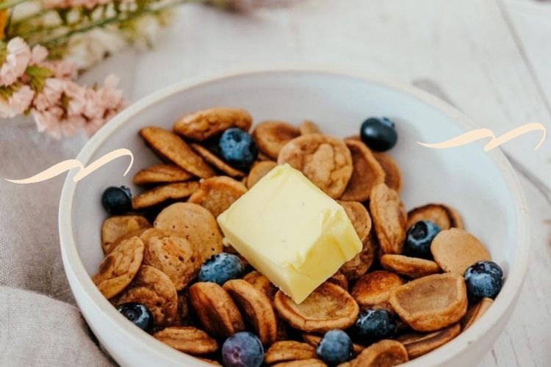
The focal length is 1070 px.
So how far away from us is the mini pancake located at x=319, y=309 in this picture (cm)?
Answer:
about 33.0cm
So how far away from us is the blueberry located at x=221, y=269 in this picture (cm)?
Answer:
about 33.5cm
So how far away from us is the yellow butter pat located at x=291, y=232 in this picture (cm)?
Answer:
about 33.3cm
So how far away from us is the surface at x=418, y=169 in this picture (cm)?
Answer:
about 39.2cm
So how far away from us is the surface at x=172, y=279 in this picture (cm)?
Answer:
about 33.8cm
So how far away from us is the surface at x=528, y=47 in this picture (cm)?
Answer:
about 49.7cm
